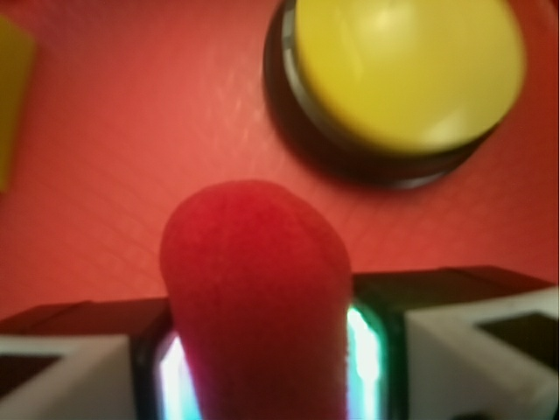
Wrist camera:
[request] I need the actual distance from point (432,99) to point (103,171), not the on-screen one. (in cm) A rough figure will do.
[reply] about 11 cm
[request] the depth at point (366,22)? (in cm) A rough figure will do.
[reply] about 8 cm
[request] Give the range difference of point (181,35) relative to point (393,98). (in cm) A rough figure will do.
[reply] about 3 cm
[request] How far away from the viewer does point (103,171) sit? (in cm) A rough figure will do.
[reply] about 11 cm
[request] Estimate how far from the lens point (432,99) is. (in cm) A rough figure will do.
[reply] about 8 cm
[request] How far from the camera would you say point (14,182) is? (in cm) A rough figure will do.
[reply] about 11 cm
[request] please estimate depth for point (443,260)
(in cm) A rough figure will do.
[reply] about 11 cm
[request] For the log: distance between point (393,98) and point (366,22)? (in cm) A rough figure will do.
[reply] about 2 cm
